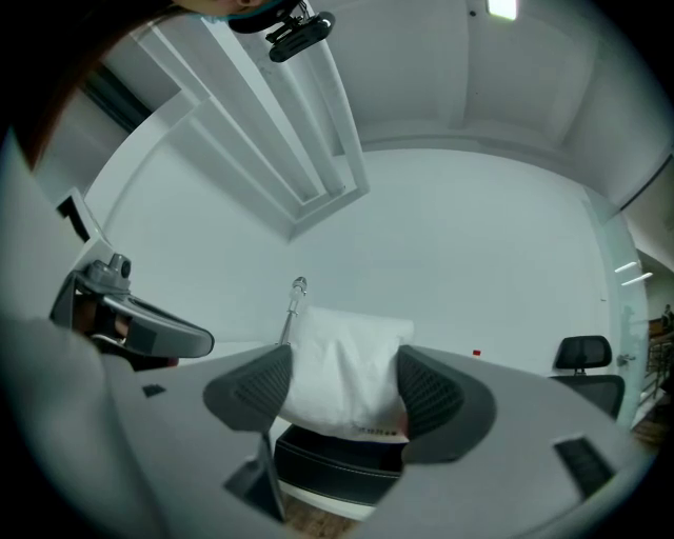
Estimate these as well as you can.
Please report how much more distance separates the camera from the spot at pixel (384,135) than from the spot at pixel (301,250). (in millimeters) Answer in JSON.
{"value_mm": 447}
